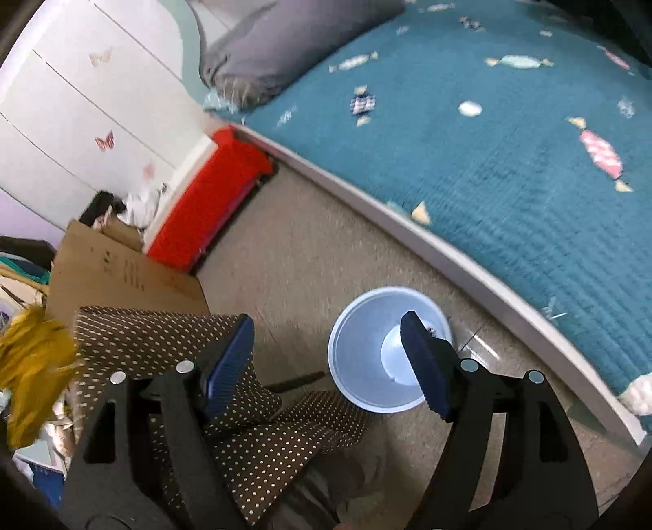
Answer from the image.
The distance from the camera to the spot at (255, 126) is 29.8 inches.
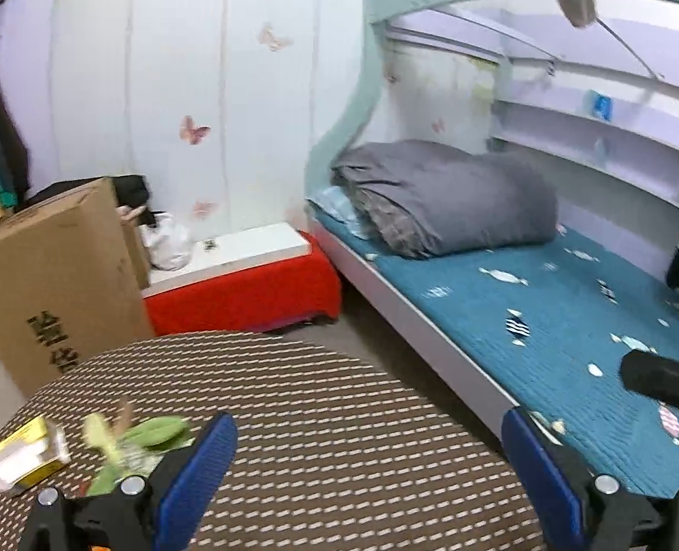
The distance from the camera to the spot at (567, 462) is 2.6 inches.
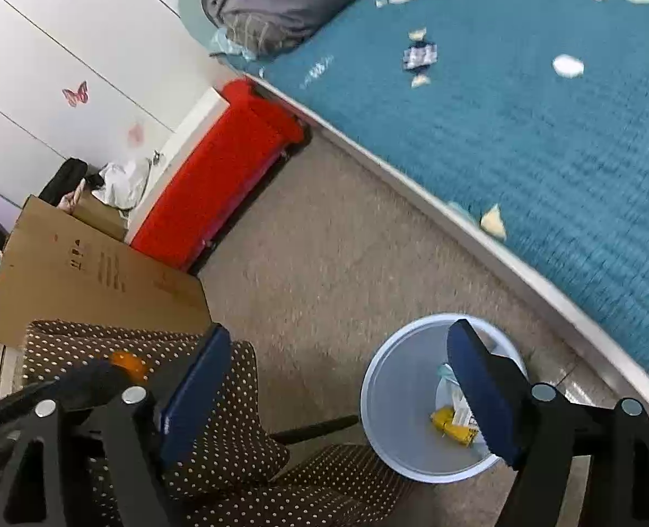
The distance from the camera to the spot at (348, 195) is 41.5 inches.
